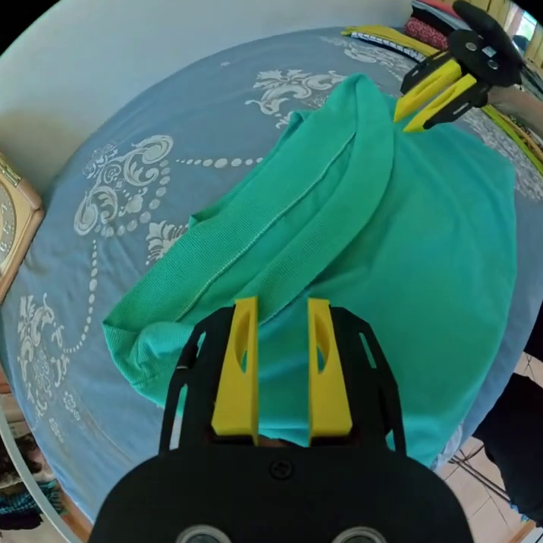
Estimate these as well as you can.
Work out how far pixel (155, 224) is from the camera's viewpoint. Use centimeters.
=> 30.1cm
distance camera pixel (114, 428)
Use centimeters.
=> 21.5cm
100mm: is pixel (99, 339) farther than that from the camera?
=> Yep
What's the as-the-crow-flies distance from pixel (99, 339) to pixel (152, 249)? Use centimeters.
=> 16.6cm
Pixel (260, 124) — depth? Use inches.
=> 13.3in
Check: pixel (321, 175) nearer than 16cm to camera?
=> Nope
